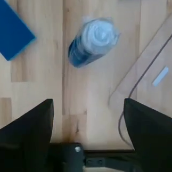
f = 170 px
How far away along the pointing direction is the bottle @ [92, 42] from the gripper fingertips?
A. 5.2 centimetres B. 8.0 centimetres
A. 5.2 centimetres
